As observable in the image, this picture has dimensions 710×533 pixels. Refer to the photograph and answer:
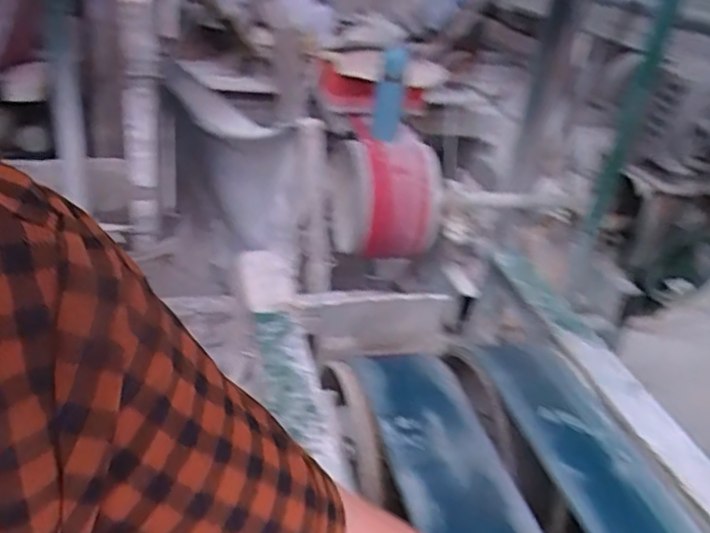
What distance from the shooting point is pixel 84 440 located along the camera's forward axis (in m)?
0.18

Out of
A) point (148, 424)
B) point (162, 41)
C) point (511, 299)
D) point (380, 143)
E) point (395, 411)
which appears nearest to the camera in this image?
point (148, 424)

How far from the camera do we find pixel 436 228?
1.51 metres

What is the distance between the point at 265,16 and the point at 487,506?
1496 millimetres

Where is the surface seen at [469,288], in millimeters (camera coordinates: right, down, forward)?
(258, 50, 1402)

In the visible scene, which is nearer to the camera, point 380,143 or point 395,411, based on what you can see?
point 395,411

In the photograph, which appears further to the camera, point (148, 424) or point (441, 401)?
point (441, 401)

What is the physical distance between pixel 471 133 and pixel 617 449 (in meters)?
1.66

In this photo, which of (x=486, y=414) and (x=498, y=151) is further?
(x=498, y=151)

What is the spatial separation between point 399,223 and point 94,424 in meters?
1.19

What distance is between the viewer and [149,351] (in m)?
0.20

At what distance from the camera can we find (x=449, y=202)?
1.44 m

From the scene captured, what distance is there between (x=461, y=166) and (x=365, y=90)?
0.87m

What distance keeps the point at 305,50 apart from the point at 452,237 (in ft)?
2.14

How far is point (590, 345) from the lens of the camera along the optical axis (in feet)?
2.87

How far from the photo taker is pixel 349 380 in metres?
0.72

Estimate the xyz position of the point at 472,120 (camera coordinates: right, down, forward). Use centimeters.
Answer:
(39.8, -49.7, 211.0)

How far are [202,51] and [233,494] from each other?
1.87 meters

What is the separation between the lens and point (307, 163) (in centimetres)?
151.9

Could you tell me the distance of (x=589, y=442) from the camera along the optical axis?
2.226ft

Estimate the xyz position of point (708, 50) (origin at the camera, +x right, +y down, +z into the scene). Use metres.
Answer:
(1.185, -0.725, 2.081)

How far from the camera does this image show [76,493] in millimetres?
179

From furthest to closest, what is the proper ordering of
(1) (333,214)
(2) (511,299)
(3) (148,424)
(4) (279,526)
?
(1) (333,214) > (2) (511,299) > (4) (279,526) > (3) (148,424)
